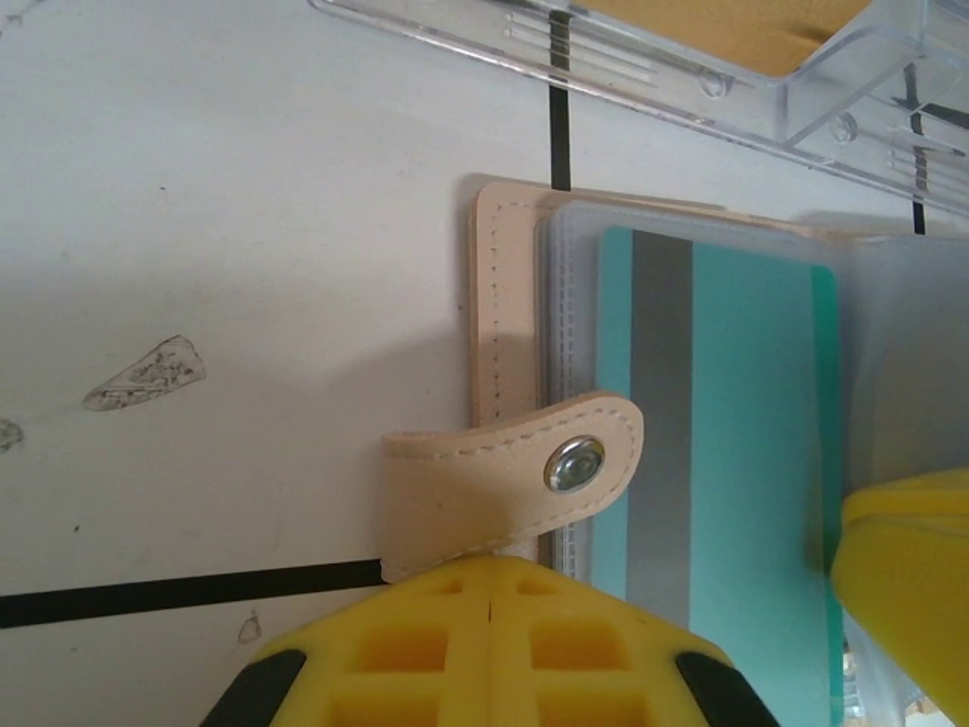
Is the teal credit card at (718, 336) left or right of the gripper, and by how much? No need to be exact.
right: 0.04 meters

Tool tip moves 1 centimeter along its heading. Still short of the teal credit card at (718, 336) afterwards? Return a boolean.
true

